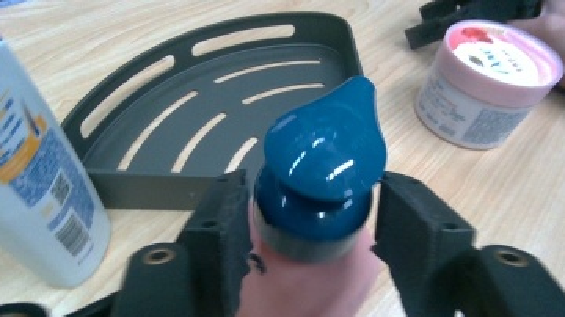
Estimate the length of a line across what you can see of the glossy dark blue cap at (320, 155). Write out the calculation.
Real size ≈ 3.4 cm
Edges: (263, 144), (383, 169)
Size in pixels = √((383 - 263)² + (169 - 144)²) = 123 px
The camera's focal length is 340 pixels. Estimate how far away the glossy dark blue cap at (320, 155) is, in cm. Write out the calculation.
Distance from the camera = focal length × real size / size in pixels = 340 × 3.4 / 123 = 9.4 cm
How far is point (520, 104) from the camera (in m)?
0.269
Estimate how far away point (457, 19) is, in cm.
34.5
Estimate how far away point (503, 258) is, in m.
0.069
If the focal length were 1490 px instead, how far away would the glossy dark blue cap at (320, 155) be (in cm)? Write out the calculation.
Distance from the camera = focal length × real size / size in pixels = 1490 × 3.4 / 123 = 41.2 cm
